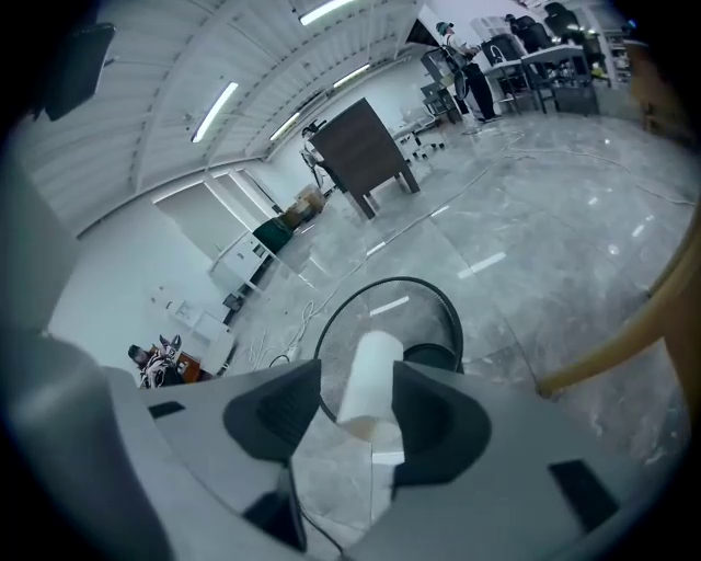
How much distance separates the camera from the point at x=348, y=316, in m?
It's 0.329 m away.
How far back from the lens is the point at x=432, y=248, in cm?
Its depth is about 65.2 cm.
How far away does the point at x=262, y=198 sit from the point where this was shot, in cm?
I'd estimate 412.5 cm.
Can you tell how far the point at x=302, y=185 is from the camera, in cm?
That's 535.2 cm.
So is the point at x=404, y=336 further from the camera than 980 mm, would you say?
No
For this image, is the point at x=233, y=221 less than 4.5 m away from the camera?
Yes
